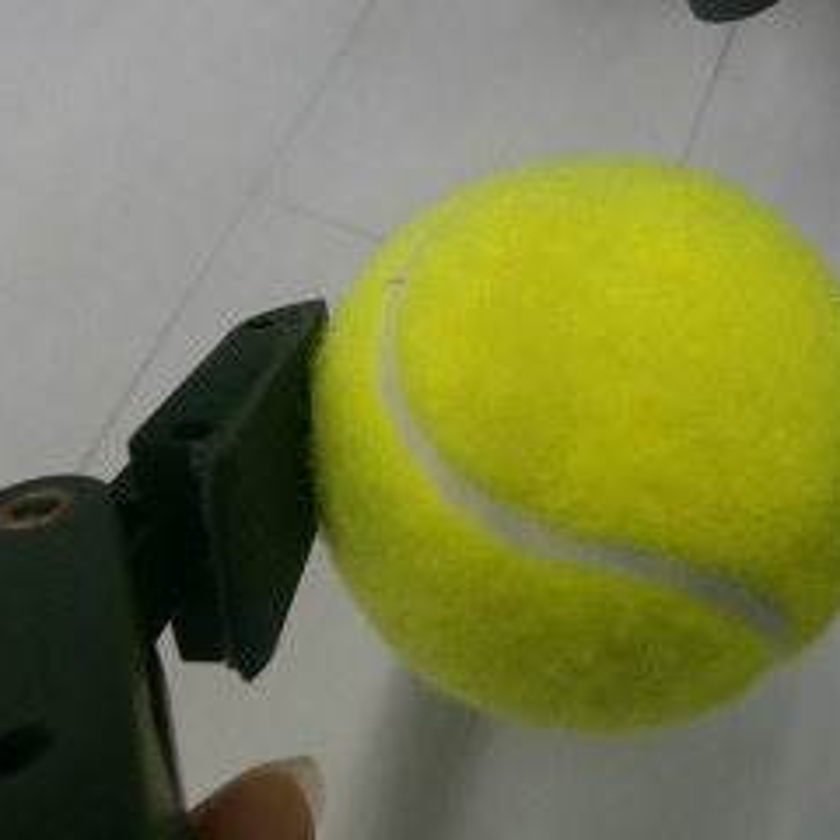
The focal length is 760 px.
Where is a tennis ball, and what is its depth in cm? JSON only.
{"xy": [600, 442], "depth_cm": 7.9}
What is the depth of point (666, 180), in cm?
9.3
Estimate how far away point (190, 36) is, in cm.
19.7
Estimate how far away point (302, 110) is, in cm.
19.1
